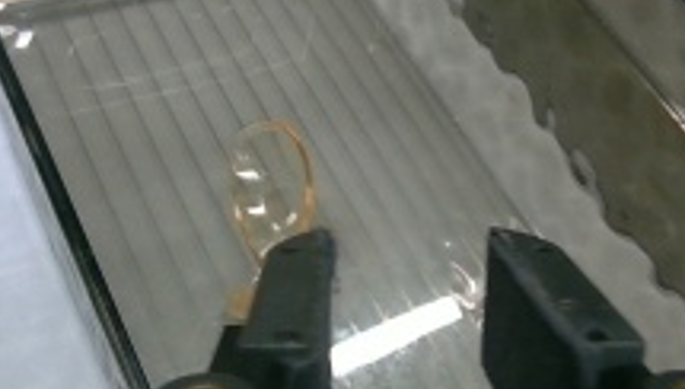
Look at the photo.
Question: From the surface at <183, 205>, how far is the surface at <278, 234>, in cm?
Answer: 3.1 cm

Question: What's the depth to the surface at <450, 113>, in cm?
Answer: 26.7 cm

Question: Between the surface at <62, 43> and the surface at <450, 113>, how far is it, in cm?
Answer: 14.3 cm

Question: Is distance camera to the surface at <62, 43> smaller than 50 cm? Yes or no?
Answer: yes

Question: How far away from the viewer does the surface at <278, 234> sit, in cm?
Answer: 22.1 cm

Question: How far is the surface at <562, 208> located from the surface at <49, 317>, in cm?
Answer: 16.2 cm

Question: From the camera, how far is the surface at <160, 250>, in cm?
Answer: 20.9 cm

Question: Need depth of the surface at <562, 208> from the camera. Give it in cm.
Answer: 22.9 cm

